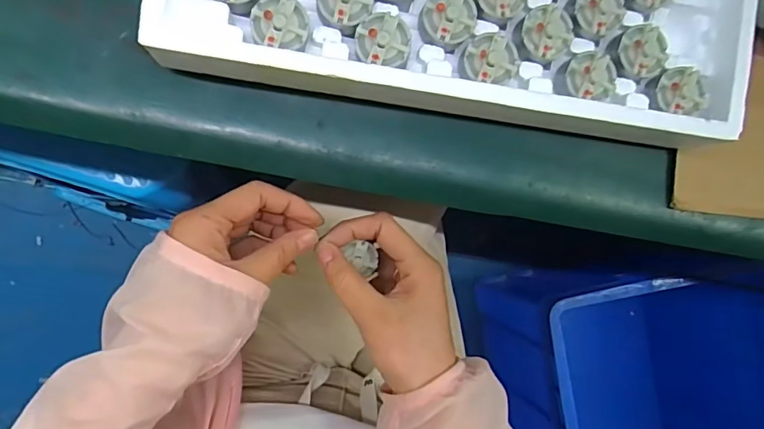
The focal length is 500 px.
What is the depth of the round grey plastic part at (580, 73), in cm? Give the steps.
Opposite edges: (553, 77), (616, 77)
Real span ≈ 3.8 cm
Span in the image = 616 − 553 = 63 px
Distance = focal length × real span / span in the image = 500 × 3.8 / 63 = 30.2 cm
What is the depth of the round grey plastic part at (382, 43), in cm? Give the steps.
Opposite edges: (355, 40), (411, 40)
Real span ≈ 3.2 cm
Span in the image = 411 − 355 = 56 px
Distance = focal length × real span / span in the image = 500 × 3.2 / 56 = 28.6 cm
